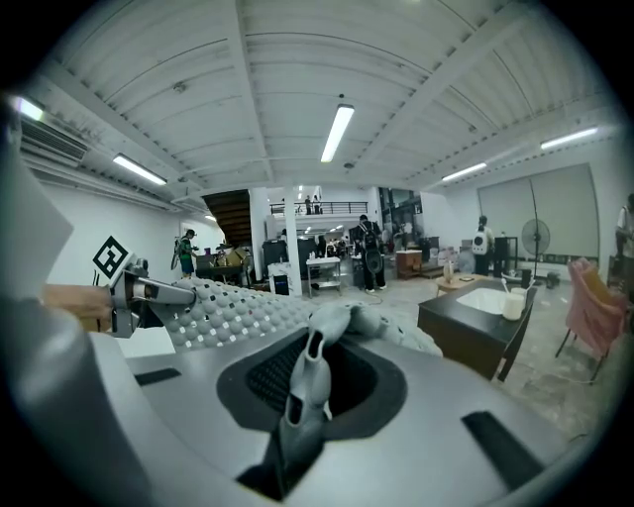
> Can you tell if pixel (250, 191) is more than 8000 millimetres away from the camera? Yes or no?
No.
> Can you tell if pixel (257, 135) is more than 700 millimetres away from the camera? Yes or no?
Yes.
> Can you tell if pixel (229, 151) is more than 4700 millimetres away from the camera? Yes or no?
No.
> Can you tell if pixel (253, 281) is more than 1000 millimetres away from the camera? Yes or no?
Yes.
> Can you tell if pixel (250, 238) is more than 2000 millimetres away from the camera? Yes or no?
Yes.
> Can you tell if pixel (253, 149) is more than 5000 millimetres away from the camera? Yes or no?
No.
